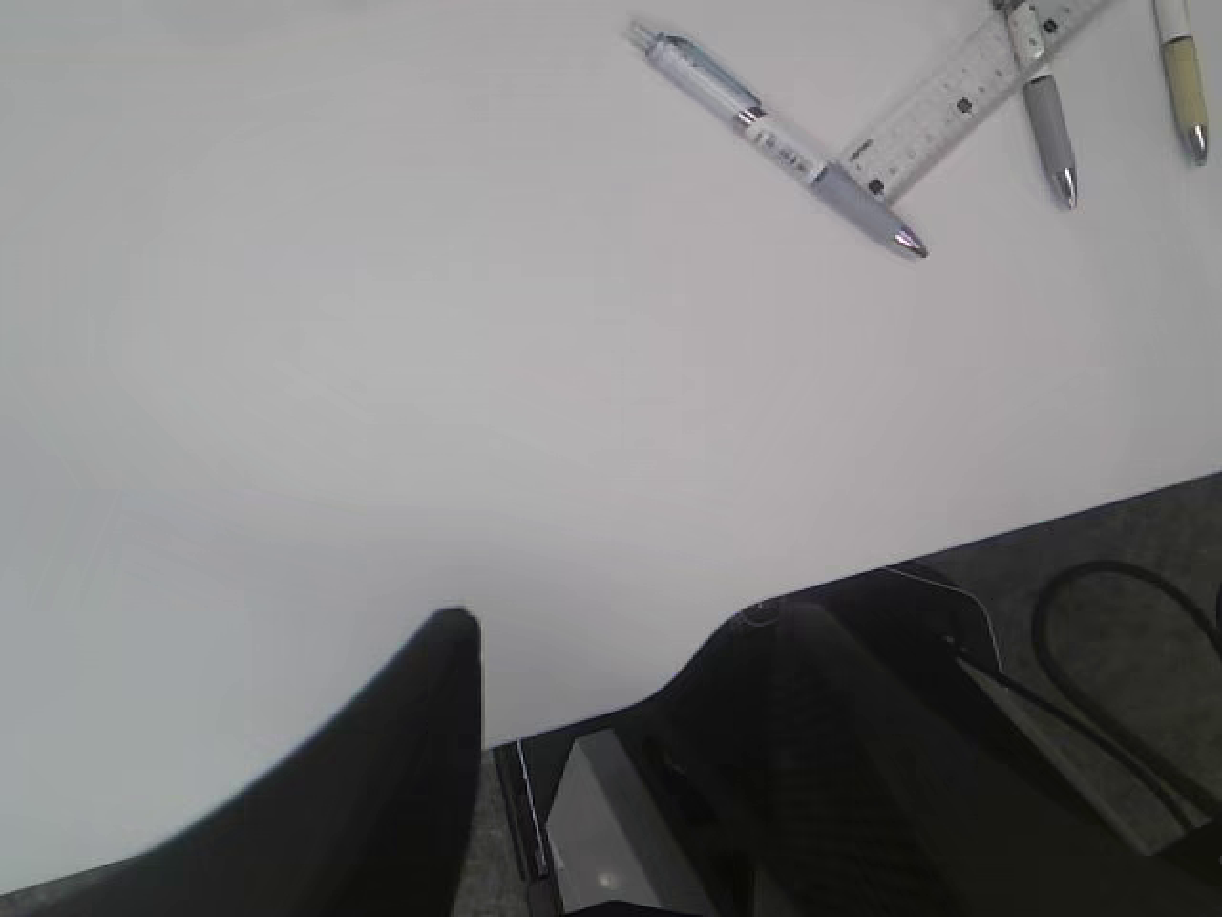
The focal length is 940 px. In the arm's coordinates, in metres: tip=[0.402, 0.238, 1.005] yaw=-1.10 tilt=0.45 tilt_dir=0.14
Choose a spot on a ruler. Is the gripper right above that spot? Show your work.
Ruler: at (982, 75)
Where the gripper would land: (521, 547)
Error right in the picture ≈ 0.186 m
Error up in the picture ≈ 0.195 m
Picture right, in the arm's axes = (cos(yaw), sin(yaw)) = (cos(-1.10), sin(-1.10)) = (0.454, -0.891)
Picture up, in the arm's axes = (-sin(yaw), cos(yaw)) = (0.891, 0.454)
Move = error right * picture right + error up * picture up = 0.186 * (0.454, -0.891) + 0.195 * (0.891, 0.454) = (0.258, -0.077) m
New position = tip + move = (0.402, 0.238) + (0.258, -0.077) = (0.660, 0.161) m
Distance to move = sqrt(0.258^2 + (-0.077)^2) = 0.269 m
Lined up (within 0.02 m)? 0.269 >= 0.02, so no
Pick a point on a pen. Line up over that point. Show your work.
Pen: at (676, 58)
Where the gripper would land: (521, 547)
Error right in the picture ≈ 0.057 m
Error up in the picture ≈ 0.191 m
Picture right, in the arm's axes = (cos(yaw), sin(yaw)) = (cos(-1.10), sin(-1.10)) = (0.454, -0.891)
Picture up, in the arm's axes = (-sin(yaw), cos(yaw)) = (0.891, 0.454)
Move = error right * picture right + error up * picture up = 0.057 * (0.454, -0.891) + 0.191 * (0.891, 0.454) = (0.196, 0.036) m
New position = tip + move = (0.402, 0.238) + (0.196, 0.036) = (0.598, 0.274) m
Distance to move = sqrt(0.196^2 + 0.036^2) = 0.199 m
Lined up to begin with (within 0.02 m)? 0.199 >= 0.02, so no
